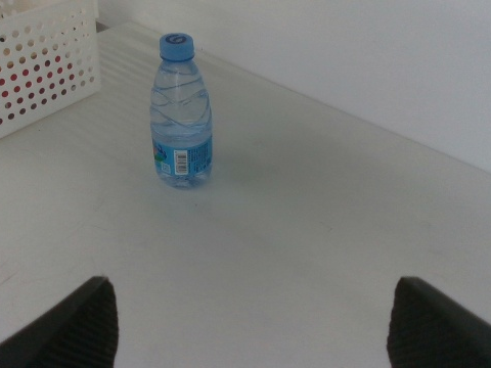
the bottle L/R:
Left
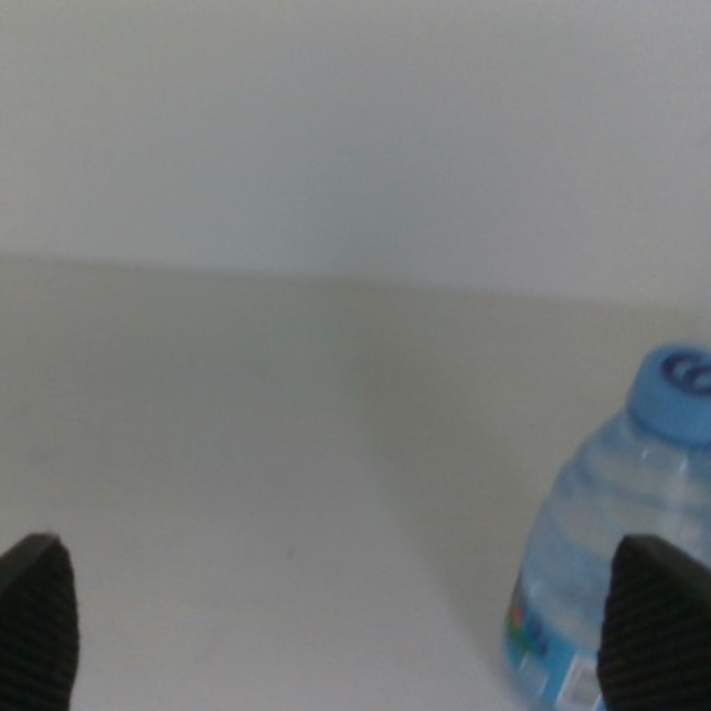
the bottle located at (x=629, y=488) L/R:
Right
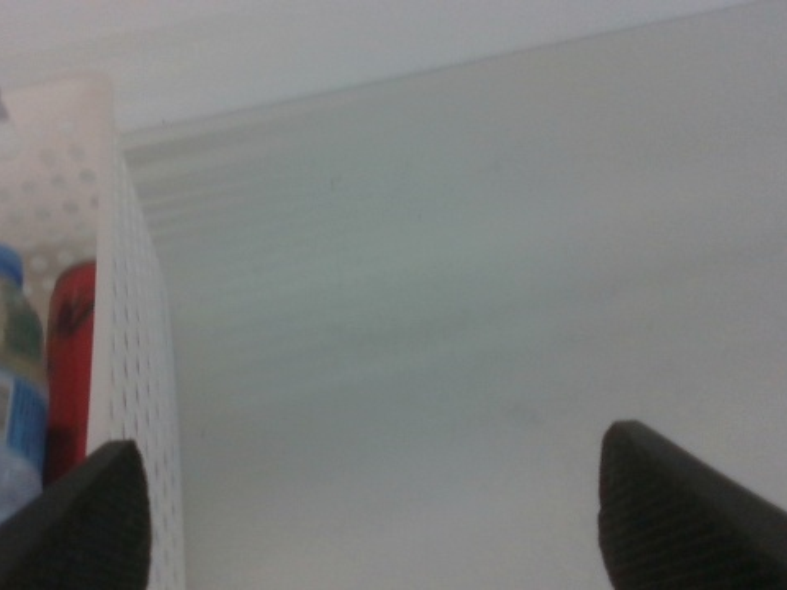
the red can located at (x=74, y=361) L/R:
Left
